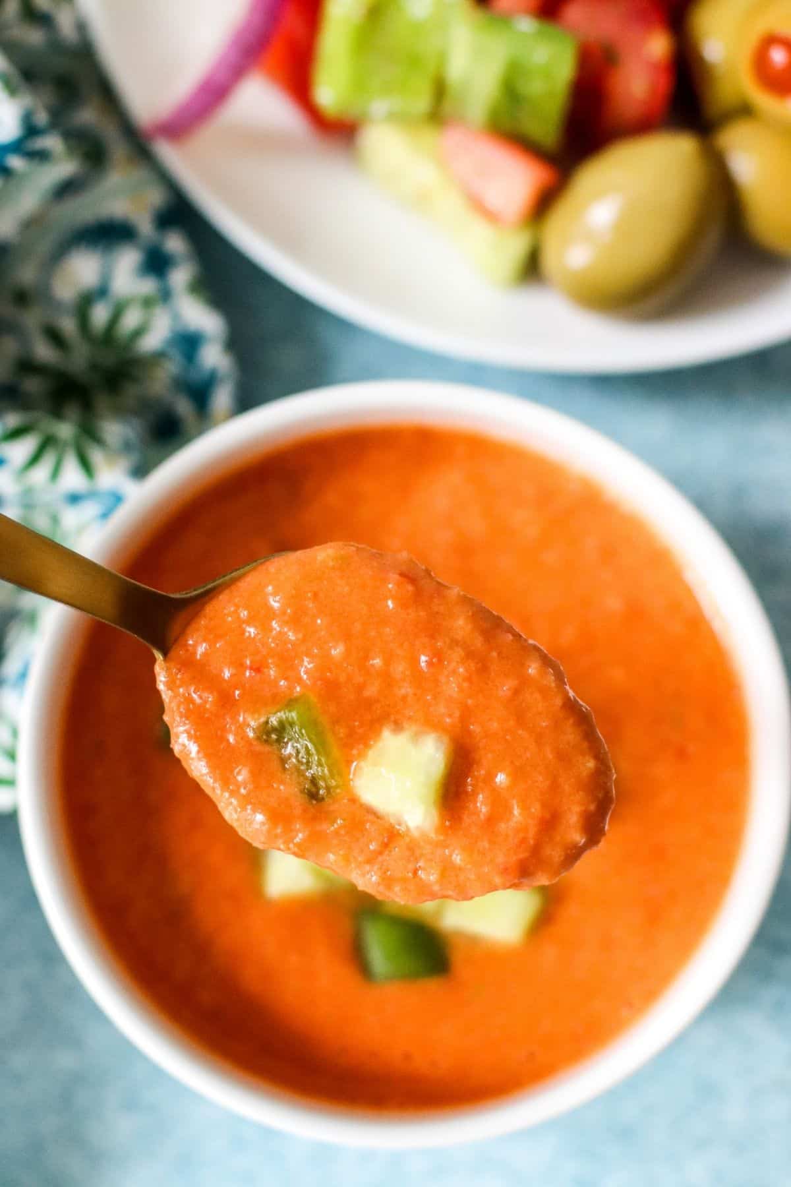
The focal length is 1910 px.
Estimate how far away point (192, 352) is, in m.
0.255
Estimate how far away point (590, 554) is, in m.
0.232
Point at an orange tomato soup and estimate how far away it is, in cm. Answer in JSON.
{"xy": [306, 945], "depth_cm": 23.1}
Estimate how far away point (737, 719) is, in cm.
23.2
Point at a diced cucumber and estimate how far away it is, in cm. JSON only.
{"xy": [442, 198], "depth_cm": 25.2}
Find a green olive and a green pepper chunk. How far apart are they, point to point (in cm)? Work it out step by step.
Green olive: pixel (636, 222), depth: about 24.0 cm
Green pepper chunk: pixel (305, 747), depth: about 18.8 cm
Difference in the image plane: about 7.3 cm
Depth difference = 24.0 - 18.8 = 5.2 cm
Straight-line distance = sqrt(difference in the image plane^2 + depth difference^2) = sqrt(7.3^2 + 5.2^2) = 9.0 cm
